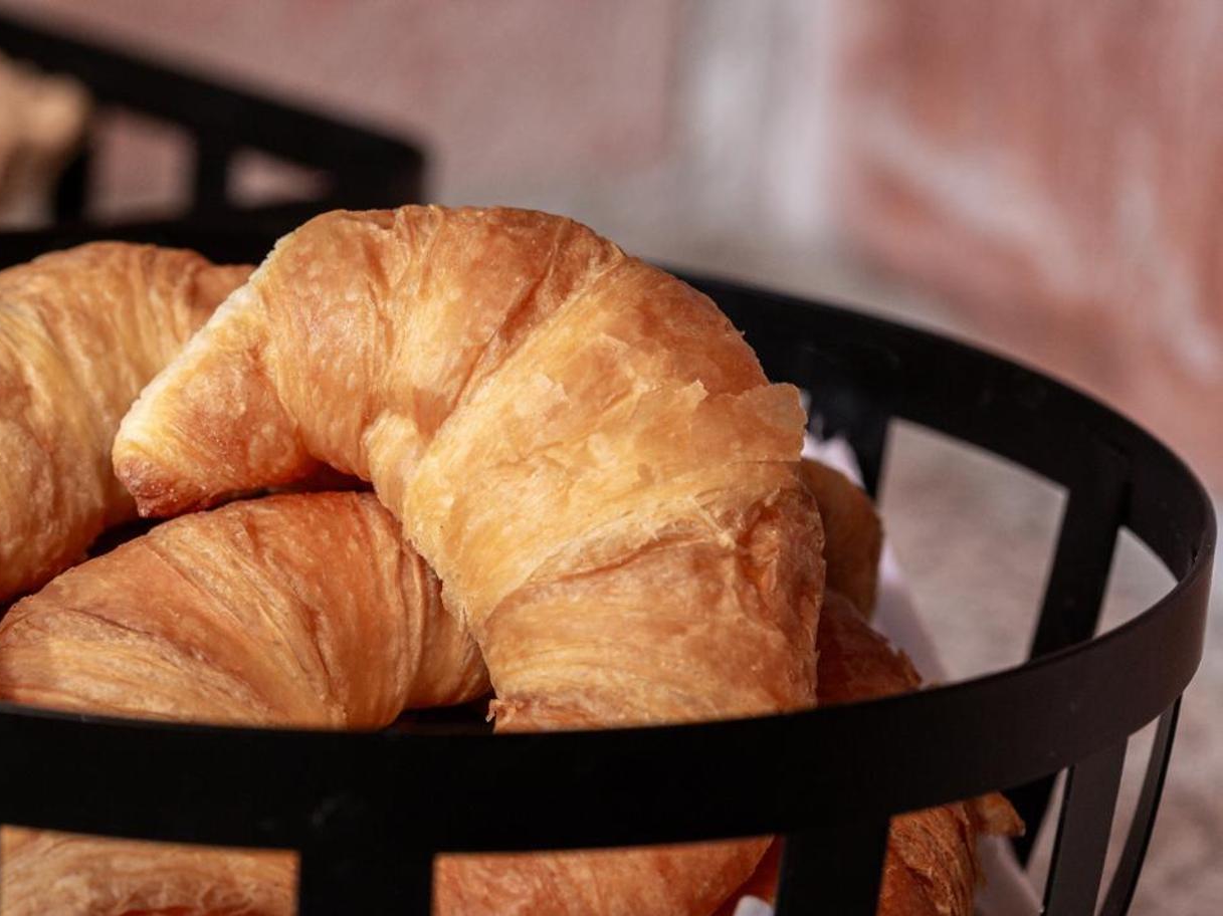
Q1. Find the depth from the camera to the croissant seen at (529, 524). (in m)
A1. approximately 0.540 meters

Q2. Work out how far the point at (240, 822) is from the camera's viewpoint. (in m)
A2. approximately 0.450 meters

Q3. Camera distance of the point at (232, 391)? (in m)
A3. approximately 0.563 meters

